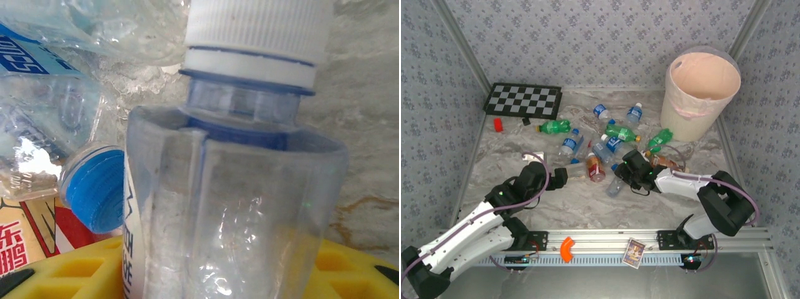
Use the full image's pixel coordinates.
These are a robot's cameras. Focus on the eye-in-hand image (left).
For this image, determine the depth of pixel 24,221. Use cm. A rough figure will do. Its depth is about 12 cm.
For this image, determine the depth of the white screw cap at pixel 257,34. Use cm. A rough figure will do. Its depth is about 6 cm.
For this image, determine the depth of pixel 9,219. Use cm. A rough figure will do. Its depth is about 12 cm.
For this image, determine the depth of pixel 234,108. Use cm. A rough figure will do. Its depth is about 6 cm.
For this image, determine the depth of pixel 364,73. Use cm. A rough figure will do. Its depth is about 7 cm.
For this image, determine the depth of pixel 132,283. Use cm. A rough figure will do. Its depth is about 6 cm.
